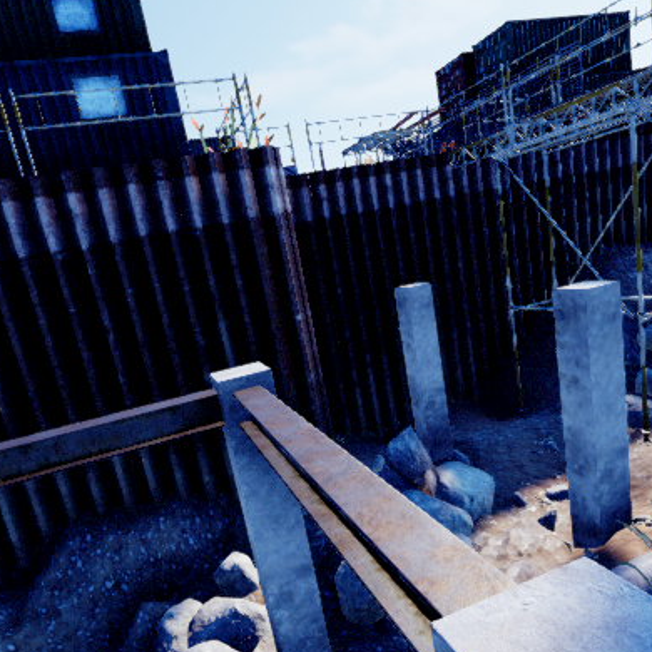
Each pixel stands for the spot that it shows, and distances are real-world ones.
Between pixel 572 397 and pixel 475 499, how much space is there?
292 cm

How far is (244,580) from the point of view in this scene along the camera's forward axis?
8.21 meters

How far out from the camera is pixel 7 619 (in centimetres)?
827

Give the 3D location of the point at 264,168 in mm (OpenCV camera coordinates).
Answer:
(-1143, -2904, 10411)

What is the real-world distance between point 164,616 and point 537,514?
6.92m

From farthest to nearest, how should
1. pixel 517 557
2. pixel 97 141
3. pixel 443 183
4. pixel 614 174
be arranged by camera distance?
1. pixel 614 174
2. pixel 443 183
3. pixel 97 141
4. pixel 517 557

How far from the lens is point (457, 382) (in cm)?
1694

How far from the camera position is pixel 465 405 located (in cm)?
1686

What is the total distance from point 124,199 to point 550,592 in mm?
9631

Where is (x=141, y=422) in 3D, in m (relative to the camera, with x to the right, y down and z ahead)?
(-2.00, 1.06, 5.70)

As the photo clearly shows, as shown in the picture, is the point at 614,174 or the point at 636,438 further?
the point at 614,174

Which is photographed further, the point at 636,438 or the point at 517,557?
the point at 636,438

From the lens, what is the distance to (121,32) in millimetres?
14011

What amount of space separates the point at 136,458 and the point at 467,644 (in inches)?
378

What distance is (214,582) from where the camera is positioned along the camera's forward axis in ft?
29.5

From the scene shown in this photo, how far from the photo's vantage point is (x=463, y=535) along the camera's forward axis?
831cm

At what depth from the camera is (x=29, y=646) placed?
782 cm

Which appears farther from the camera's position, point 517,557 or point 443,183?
point 443,183

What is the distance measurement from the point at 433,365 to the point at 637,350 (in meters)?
7.74

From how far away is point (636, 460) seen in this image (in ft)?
35.2

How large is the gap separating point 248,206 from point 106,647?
795 centimetres

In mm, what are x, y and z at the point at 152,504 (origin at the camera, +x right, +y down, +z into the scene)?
(-3363, 3493, 10078)

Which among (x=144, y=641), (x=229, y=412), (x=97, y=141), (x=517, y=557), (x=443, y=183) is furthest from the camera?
(x=443, y=183)
